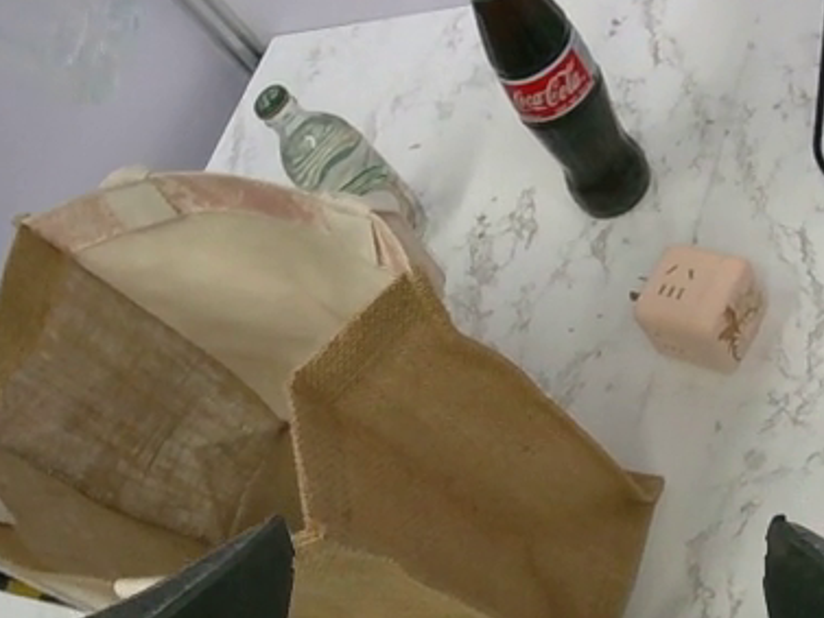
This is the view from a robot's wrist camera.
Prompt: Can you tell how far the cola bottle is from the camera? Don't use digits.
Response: Five hundred sixteen millimetres

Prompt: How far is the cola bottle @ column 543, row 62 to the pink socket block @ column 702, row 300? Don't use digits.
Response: One hundred seventy-four millimetres

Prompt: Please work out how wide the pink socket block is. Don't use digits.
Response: Seventy-six millimetres

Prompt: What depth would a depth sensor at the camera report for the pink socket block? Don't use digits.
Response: Five hundred four millimetres

